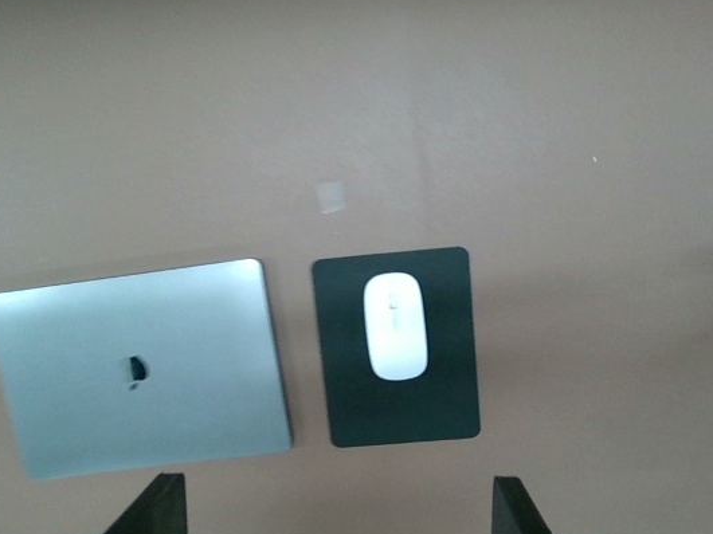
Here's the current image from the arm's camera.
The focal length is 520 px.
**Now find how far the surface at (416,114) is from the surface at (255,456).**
402 millimetres

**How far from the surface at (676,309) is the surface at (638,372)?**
76 millimetres

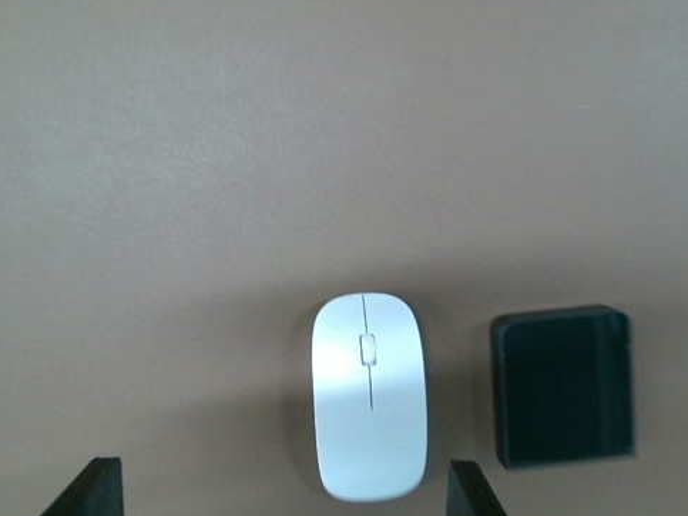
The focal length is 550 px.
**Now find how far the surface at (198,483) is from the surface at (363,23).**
262 millimetres

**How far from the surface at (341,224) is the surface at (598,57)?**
164 millimetres

